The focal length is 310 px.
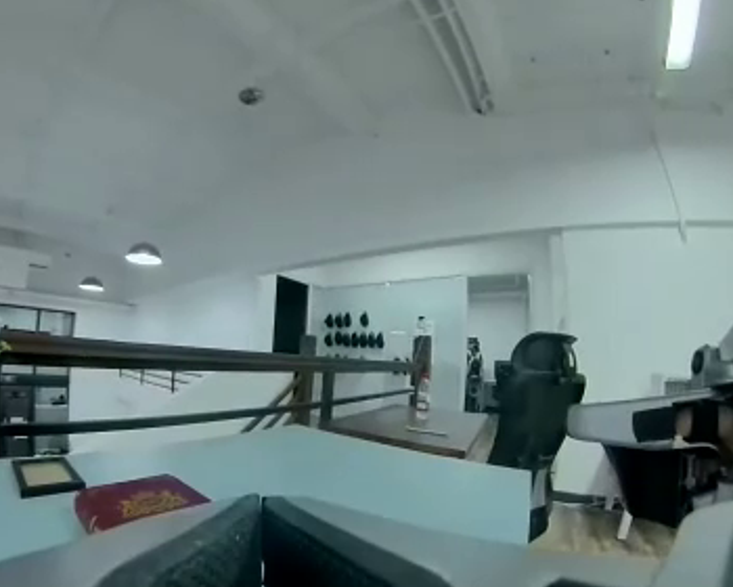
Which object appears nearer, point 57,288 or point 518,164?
point 518,164

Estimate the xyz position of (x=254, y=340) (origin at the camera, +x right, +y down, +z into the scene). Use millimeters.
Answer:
(-1463, 614, 3983)

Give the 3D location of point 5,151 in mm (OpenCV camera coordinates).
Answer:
(-3706, -1860, 1915)

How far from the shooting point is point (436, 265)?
4698mm

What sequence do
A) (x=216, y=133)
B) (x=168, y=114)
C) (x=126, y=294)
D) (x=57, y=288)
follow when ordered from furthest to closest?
(x=126, y=294)
(x=57, y=288)
(x=216, y=133)
(x=168, y=114)

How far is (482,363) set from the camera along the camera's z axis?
15.651ft

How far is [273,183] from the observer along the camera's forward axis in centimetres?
381.9

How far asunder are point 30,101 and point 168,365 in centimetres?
328.3

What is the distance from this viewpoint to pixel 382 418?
1508 mm

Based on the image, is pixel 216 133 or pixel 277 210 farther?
pixel 277 210

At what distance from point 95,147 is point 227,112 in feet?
5.089

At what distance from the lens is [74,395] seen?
393.2cm

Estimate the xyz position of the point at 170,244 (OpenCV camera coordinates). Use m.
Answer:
(-3.126, -0.925, 4.529)

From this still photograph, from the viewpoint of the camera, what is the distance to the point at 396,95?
301.0 centimetres

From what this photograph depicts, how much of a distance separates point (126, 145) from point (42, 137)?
3.081ft

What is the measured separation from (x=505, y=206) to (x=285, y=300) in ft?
10.445

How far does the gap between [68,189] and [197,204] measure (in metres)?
1.852

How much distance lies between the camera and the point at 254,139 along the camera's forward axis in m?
3.245

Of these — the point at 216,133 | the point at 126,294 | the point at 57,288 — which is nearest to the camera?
the point at 216,133

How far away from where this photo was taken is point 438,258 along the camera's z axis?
458.5cm

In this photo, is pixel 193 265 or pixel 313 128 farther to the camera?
pixel 193 265

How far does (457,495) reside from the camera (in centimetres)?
59.5

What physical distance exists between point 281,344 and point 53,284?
4.176 m
